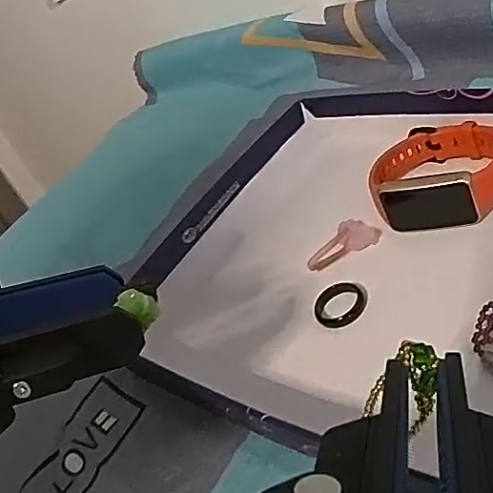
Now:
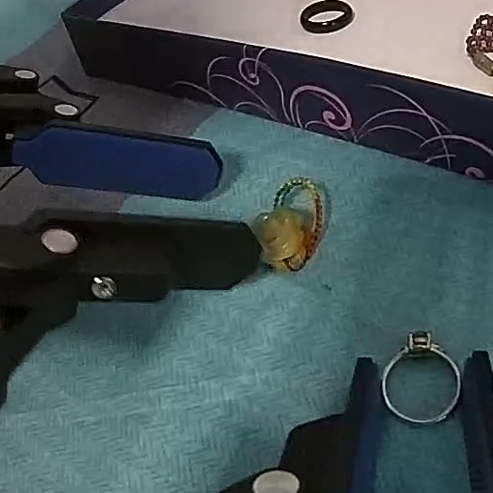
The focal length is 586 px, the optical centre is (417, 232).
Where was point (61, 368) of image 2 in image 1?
out of view
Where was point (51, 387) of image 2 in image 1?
out of view
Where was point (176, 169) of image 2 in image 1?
out of view
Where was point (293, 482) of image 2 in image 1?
on the gripper
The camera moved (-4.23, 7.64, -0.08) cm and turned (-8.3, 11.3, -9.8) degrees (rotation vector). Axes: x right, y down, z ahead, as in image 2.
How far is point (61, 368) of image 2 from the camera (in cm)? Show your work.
Match in image 1: out of view, so can't triangulate
Depth by eye: about 13.5 cm
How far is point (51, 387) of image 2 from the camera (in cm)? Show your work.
Match in image 1: out of view, so can't triangulate
Depth by eye: about 13.1 cm
